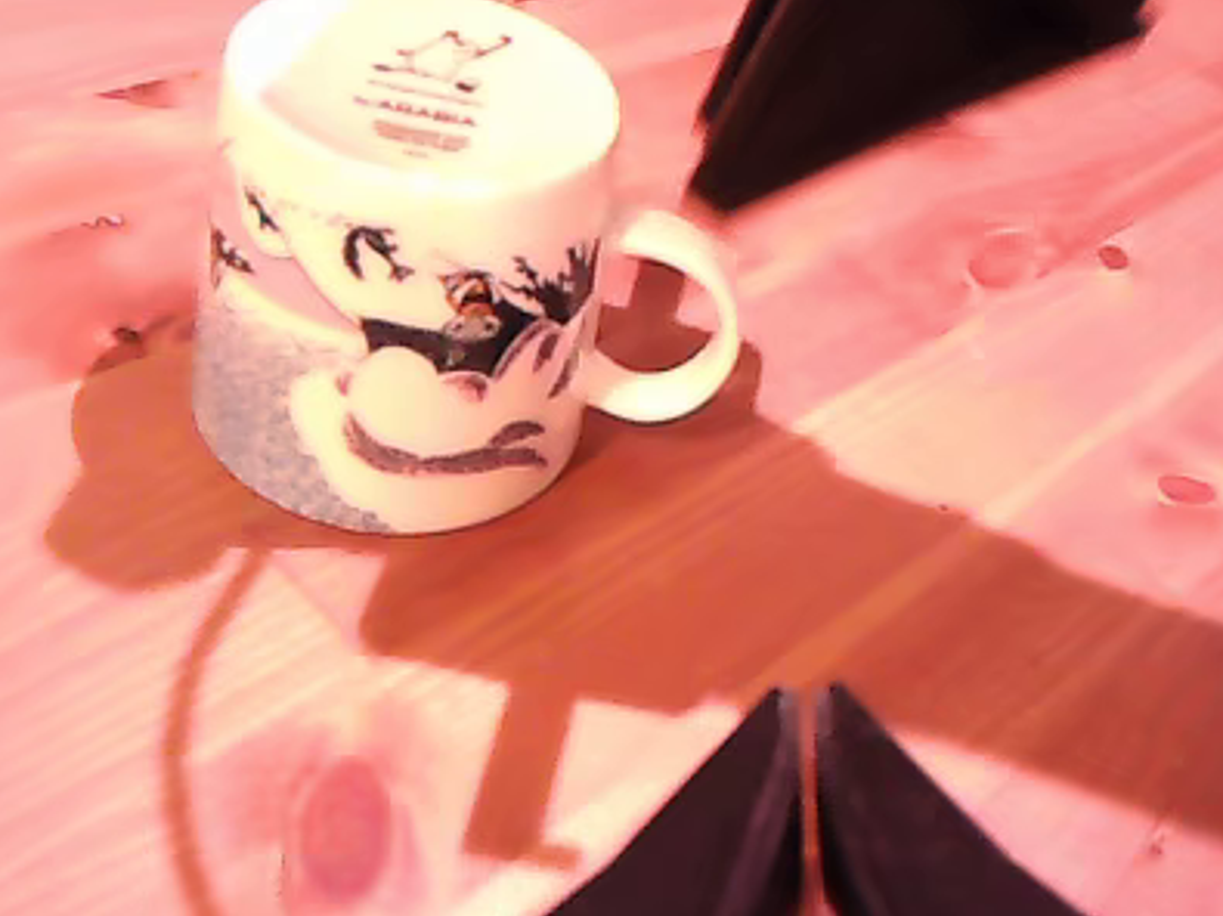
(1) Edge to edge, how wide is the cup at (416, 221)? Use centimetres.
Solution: Around 10.3 cm, I'd say.
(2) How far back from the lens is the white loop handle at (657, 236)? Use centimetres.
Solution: Roughly 29.0 cm.
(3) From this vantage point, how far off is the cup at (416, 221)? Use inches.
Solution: The cup at (416, 221) sits about 9.6 in away.
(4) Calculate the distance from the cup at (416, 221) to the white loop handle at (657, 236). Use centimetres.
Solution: Around 6.0 cm, point to point.
